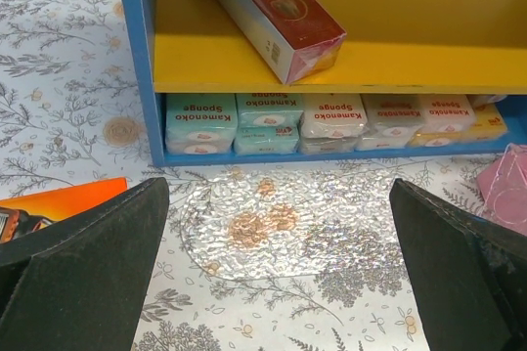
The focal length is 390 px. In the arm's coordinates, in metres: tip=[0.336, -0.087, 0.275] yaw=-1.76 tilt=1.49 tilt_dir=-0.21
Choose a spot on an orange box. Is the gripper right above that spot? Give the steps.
Orange box: at (8, 219)
Going straight down, the gripper lands at: (224, 315)
Gap right in the image ≈ -0.202 m
Gap up in the image ≈ 0.066 m
Image right, in the arm's axes = (cos(yaw), sin(yaw)) = (cos(-1.76), sin(-1.76)) = (-0.188, -0.982)
Image up, in the arm's axes = (-sin(yaw), cos(yaw)) = (0.982, -0.188)
Move = gap right · image right + gap up · image up = -0.202 · (-0.188, -0.982) + 0.066 · (0.982, -0.188) = (0.103, 0.186) m
Target = tip + move = (0.336, -0.087) + (0.103, 0.186) = (0.439, 0.099) m
Distance to move = √(0.103² + 0.186²) = 0.213 m
Lined up (within 0.02 m)? 0.213 ≥ 0.02, so no
